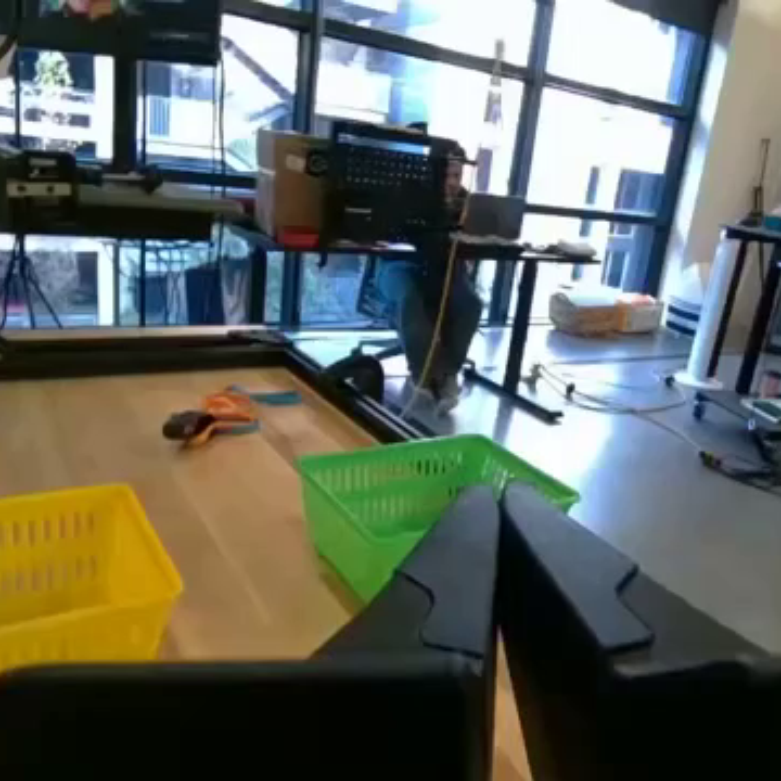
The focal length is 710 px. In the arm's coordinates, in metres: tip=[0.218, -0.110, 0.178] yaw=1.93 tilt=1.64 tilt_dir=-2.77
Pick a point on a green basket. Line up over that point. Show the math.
Green basket: pixel (382, 491)
Where the gripper would land: below the picture
Offset right in the picture ~ -0.027 m
Offset up in the picture ~ 0.337 m
Picture right, in the arm's axes = (cos(yaw), sin(yaw)) = (cos(1.93), sin(1.93)) = (-0.352, 0.936)
Picture up, in the arm's axes = (-sin(yaw), cos(yaw)) = (-0.936, -0.352)
Move = offset right * picture right + offset up * picture up = -0.027 * (-0.352, 0.936) + 0.337 * (-0.936, -0.352) = (-0.306, -0.144) m
New position = tip + move = (0.218, -0.110) + (-0.306, -0.144) = (-0.088, -0.254) m
Distance to move = sqrt((-0.306)**2 + (-0.144)**2) = 0.338 m
Lined up already (within 0.02 m)? 0.338 >= 0.02, so no
